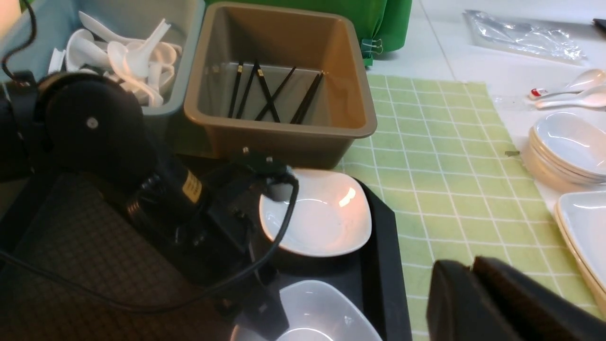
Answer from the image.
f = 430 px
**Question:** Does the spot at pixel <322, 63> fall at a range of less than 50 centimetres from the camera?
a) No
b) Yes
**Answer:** a

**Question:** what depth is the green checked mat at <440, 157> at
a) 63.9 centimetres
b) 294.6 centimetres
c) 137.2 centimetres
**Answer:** a

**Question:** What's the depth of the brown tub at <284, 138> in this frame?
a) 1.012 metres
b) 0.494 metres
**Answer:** b

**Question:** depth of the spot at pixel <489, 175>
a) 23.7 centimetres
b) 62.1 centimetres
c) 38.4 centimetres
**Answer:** b

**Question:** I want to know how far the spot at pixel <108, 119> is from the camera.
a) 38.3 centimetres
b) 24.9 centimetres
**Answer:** b

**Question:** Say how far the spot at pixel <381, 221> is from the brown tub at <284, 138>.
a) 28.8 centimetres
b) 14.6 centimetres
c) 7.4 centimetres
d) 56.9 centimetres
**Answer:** b

